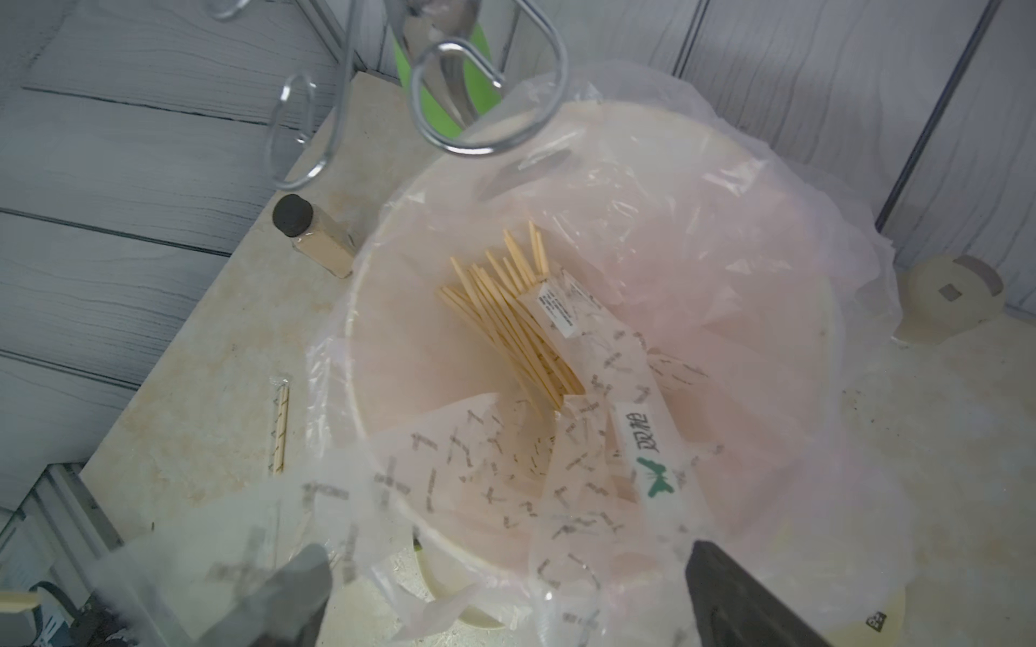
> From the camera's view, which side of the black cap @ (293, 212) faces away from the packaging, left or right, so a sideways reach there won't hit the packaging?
Left.
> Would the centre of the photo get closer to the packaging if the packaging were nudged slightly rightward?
No.
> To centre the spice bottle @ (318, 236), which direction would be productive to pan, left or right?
Left.
